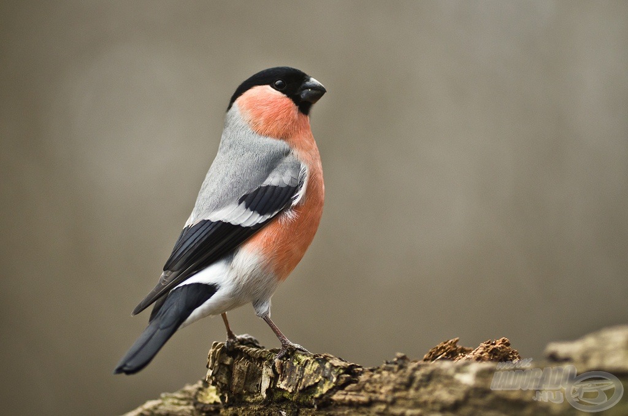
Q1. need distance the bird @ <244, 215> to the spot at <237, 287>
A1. Approx. 1.2 in.

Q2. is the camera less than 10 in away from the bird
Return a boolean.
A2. False

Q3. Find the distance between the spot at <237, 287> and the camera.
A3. Approx. 12.2 in.

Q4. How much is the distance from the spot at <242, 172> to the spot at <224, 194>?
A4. Approx. 0.5 in.

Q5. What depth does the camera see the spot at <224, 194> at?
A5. Approx. 12.9 in.

